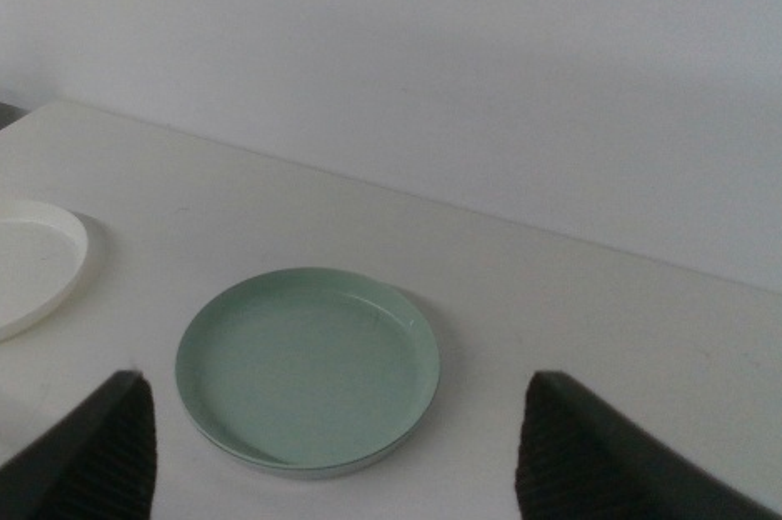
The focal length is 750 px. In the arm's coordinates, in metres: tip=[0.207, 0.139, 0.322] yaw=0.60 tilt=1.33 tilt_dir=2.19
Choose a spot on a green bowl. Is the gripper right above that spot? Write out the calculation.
Green bowl: at (309, 369)
Where the gripper would land: below the picture
Error right in the picture ≈ -0.024 m
Error up in the picture ≈ 0.303 m
Picture right, in the arm's axes = (cos(yaw), sin(yaw)) = (cos(0.60), sin(0.60)) = (0.825, 0.565)
Picture up, in the arm's axes = (-sin(yaw), cos(yaw)) = (-0.565, 0.825)
Move = error right · picture right + error up · picture up = -0.024 · (0.825, 0.565) + 0.303 · (-0.565, 0.825) = (-0.191, 0.236) m
New position = tip + move = (0.207, 0.139) + (-0.191, 0.236) = (0.016, 0.375) m
Length of the move = √((-0.191)² + 0.236²) = 0.304 m
Lined up (within 0.02 m)? 0.304 ≥ 0.02, so no
